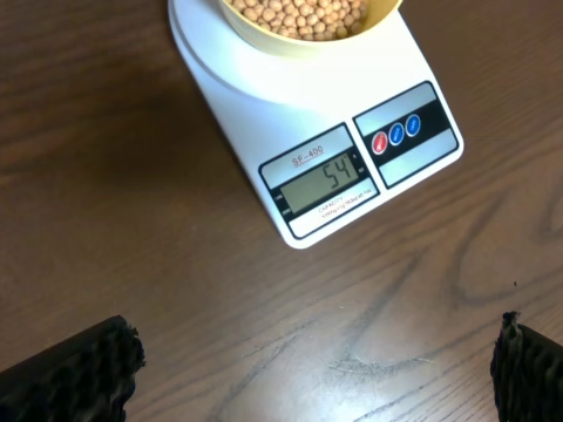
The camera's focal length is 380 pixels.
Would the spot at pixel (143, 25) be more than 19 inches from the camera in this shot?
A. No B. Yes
A.
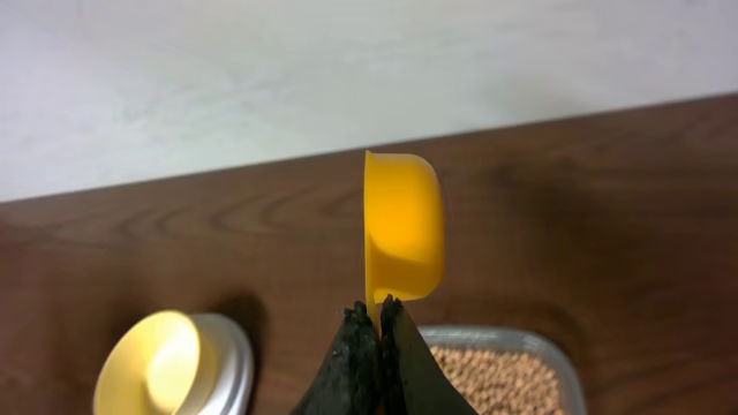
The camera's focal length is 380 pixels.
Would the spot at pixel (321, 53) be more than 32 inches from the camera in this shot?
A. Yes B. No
B.
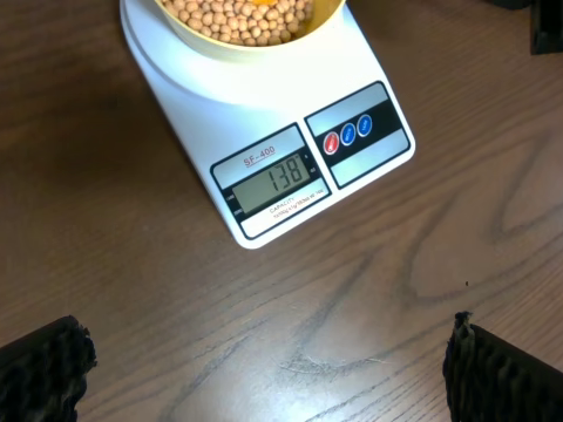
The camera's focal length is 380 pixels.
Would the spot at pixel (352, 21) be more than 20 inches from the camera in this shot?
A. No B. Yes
A.
